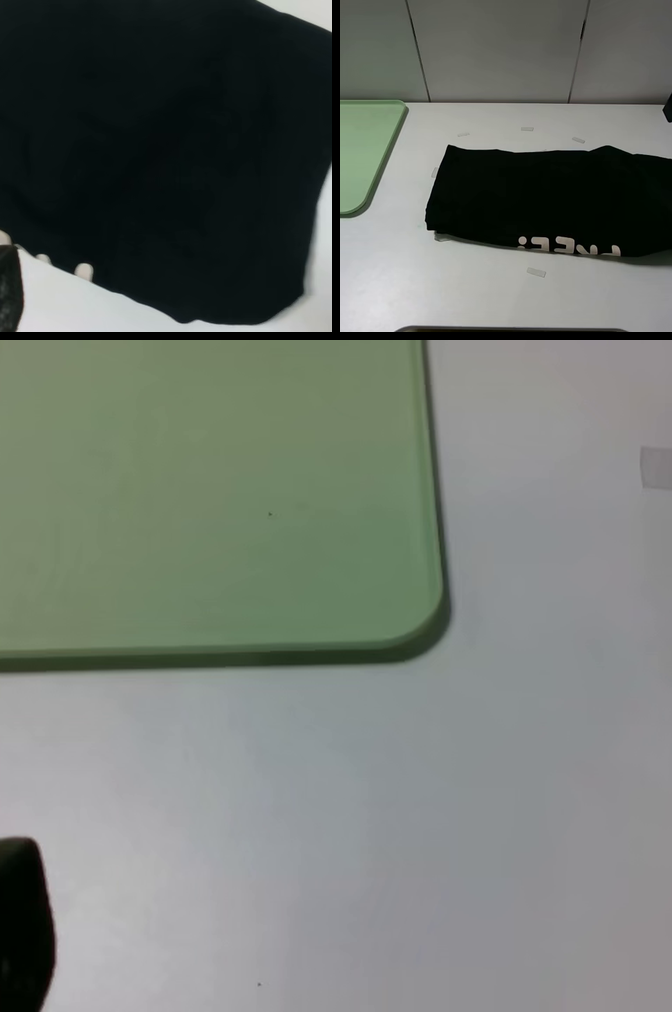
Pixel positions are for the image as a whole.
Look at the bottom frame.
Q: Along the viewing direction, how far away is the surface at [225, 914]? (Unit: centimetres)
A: 33.8
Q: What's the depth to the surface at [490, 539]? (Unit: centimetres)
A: 42.6
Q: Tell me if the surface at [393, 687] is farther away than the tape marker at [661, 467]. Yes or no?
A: no
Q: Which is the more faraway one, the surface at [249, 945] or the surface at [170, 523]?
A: surface at [170, 523]
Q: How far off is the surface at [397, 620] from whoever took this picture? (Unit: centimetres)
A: 39.9
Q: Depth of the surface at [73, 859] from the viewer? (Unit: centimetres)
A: 35.0
